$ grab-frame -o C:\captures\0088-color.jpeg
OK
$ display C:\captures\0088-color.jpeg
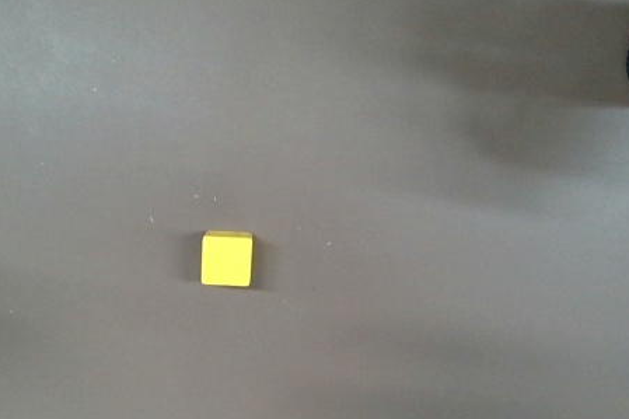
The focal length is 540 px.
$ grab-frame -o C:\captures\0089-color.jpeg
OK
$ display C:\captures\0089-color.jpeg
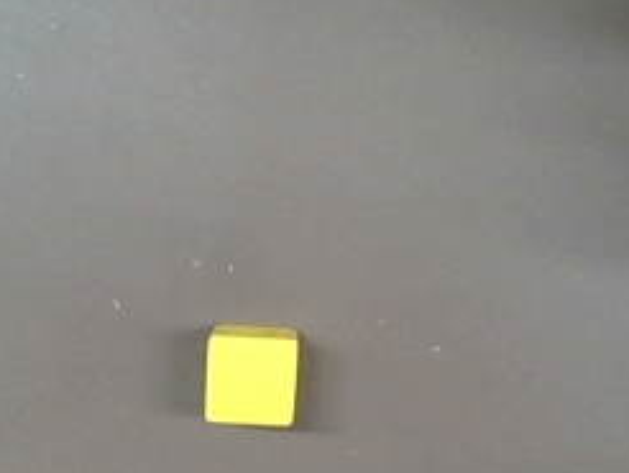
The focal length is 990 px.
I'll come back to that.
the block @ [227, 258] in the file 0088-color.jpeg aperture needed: 5.2 cm
